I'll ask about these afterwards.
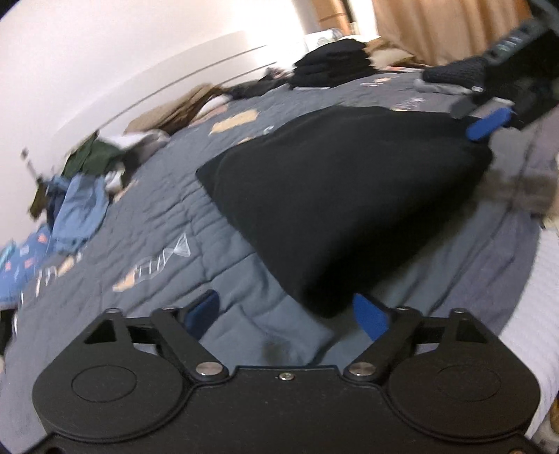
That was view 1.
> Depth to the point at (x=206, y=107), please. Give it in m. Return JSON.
{"result_m": 1.374}
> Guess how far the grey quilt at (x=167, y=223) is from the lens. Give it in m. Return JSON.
{"result_m": 0.404}
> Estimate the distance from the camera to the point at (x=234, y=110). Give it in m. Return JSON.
{"result_m": 1.209}
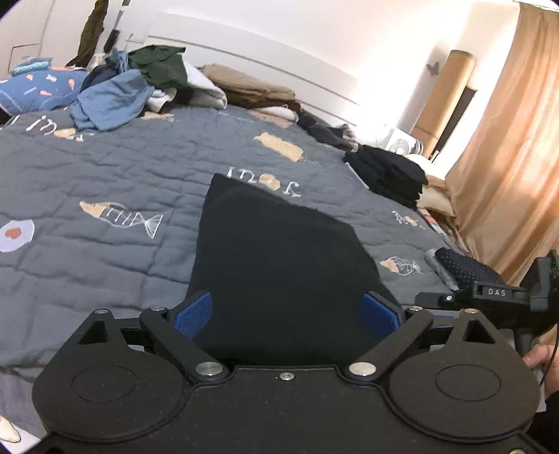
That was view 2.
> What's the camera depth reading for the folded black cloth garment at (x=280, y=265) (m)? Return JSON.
{"result_m": 0.287}
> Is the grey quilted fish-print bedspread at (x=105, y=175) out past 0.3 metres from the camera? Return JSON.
{"result": true}
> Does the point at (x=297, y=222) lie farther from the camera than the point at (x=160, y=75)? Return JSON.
{"result": false}
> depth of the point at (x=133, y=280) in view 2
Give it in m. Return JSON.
{"result_m": 0.256}
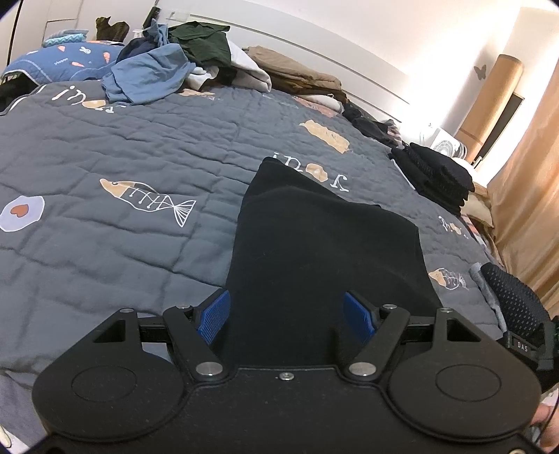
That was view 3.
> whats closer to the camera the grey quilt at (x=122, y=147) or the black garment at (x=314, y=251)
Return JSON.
{"result": "black garment"}
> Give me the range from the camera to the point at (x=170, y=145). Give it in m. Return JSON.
{"result_m": 0.406}
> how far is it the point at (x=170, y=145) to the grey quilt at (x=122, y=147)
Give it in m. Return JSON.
{"result_m": 0.088}
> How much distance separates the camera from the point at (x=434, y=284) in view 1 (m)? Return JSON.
{"result_m": 0.188}
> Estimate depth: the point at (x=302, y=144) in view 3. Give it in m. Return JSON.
{"result_m": 0.694}
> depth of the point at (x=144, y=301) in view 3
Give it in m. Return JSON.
{"result_m": 0.199}
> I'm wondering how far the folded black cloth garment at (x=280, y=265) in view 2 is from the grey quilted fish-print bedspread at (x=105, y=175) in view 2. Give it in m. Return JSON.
{"result_m": 0.356}
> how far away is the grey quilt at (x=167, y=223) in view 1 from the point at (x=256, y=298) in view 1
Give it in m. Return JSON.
{"result_m": 0.252}
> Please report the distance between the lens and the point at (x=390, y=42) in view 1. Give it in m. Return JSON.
{"result_m": 1.255}
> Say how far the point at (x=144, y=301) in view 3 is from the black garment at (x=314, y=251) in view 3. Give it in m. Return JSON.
{"result_m": 0.164}
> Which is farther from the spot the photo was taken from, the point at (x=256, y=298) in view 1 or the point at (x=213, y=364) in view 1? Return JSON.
{"result": "point at (x=256, y=298) in view 1"}
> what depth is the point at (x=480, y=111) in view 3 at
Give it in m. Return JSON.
{"result_m": 1.478}
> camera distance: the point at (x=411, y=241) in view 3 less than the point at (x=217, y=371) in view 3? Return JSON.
{"result": false}
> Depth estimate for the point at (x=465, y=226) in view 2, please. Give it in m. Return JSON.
{"result_m": 1.453}
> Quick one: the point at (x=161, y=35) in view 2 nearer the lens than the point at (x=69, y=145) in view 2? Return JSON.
{"result": false}
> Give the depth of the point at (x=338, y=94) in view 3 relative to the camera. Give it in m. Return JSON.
{"result_m": 1.436}
